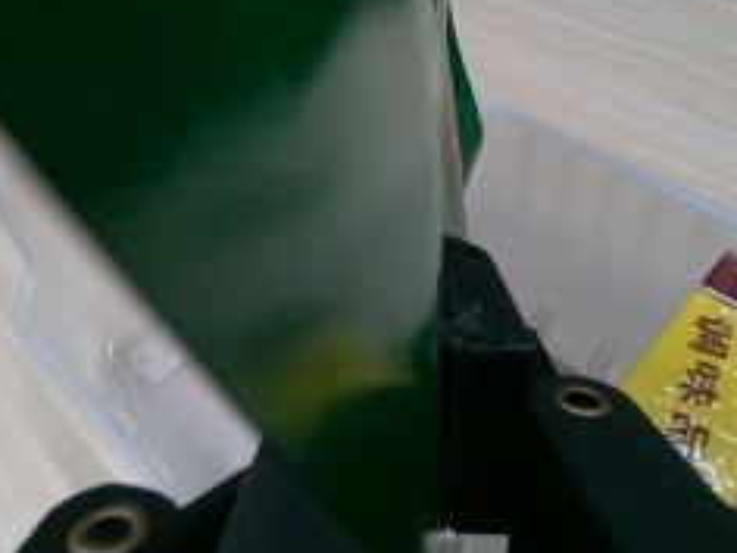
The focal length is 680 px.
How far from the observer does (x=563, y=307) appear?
0.825ft

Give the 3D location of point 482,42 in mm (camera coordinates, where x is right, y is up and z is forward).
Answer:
(64, 133, 379)

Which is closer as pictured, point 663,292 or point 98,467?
point 663,292

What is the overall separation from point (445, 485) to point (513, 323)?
0.068ft

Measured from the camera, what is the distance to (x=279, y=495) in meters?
0.061

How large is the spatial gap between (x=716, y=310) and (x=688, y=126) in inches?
9.25

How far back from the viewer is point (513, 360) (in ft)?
0.255

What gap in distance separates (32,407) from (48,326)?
0.122 ft

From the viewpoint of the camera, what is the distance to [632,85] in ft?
1.128

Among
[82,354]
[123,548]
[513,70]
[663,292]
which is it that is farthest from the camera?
[513,70]

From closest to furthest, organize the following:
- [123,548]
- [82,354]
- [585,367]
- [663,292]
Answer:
[123,548] < [663,292] < [585,367] < [82,354]

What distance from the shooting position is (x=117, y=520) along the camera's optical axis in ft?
0.200

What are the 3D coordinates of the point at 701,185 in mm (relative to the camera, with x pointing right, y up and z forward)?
(147, 40, 302)

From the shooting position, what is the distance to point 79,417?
264mm

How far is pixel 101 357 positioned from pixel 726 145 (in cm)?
29.3

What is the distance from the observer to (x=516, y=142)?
21.3 cm

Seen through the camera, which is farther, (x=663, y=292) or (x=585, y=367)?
(x=585, y=367)

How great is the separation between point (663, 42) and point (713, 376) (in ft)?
0.994

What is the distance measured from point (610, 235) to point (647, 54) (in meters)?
0.196

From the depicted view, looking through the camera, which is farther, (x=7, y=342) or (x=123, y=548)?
(x=7, y=342)

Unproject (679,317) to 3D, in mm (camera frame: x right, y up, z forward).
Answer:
(55, -7, 122)

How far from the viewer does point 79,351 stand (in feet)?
0.919

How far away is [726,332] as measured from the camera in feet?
0.391
